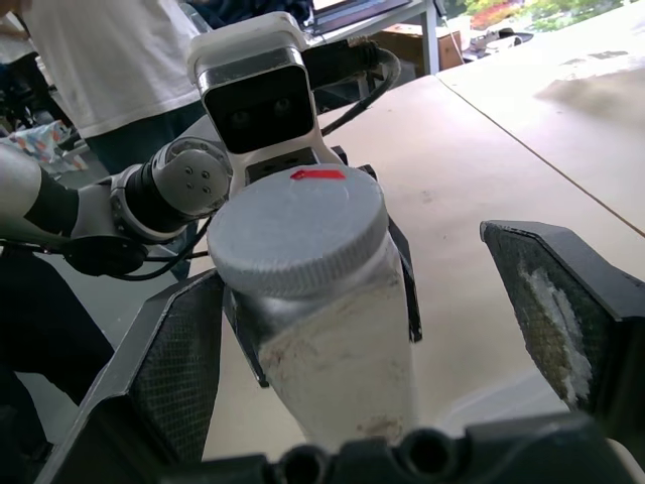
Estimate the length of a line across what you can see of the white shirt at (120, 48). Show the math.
Actual size: about 36.4 cm
Opposite edges: (50, 73), (193, 24)
Apparent size = sqrt((193 - 50)^2 + (73 - 24)^2) = 151 px
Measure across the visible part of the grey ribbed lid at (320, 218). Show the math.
Actual size: about 4.2 cm
Opposite edges: (218, 270), (380, 189)
Apparent size = sqrt((380 - 218)^2 + (270 - 189)^2) = 181 px
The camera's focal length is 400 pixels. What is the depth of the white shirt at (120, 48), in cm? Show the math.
Depth = focal length * actual size / apparent size = 400 * 36.4 / 151 = 96.4 cm
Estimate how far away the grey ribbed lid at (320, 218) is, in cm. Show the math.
Depth = focal length * actual size / apparent size = 400 * 4.2 / 181 = 9.3 cm
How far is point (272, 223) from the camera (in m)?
0.094
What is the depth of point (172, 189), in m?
0.273
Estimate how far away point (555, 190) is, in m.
0.360
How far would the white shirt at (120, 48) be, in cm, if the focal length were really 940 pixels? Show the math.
Depth = focal length * actual size / apparent size = 940 * 36.4 / 151 = 226.6 cm
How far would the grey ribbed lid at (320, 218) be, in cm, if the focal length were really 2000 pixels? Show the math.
Depth = focal length * actual size / apparent size = 2000 * 4.2 / 181 = 46.4 cm
